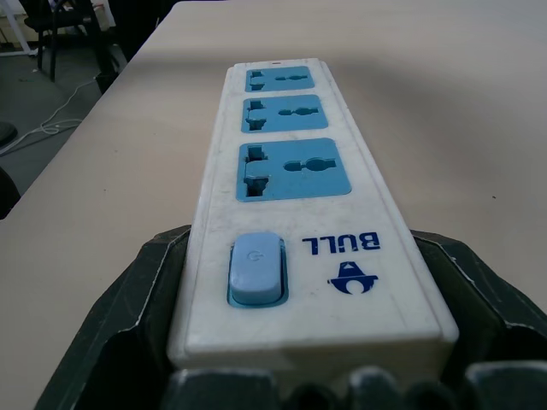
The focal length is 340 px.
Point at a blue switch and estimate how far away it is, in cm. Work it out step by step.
Pixel: (254, 267)
Endpoints: (229, 269), (286, 269)
Size in the image = 286 - 229 = 57 px
Real size ≈ 1.2 cm
Distance from the camera = focal length × real size / size in the image = 340 × 1.2 / 57 = 7.2 cm
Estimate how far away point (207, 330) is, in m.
0.062
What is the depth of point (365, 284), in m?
0.067
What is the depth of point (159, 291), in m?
0.064
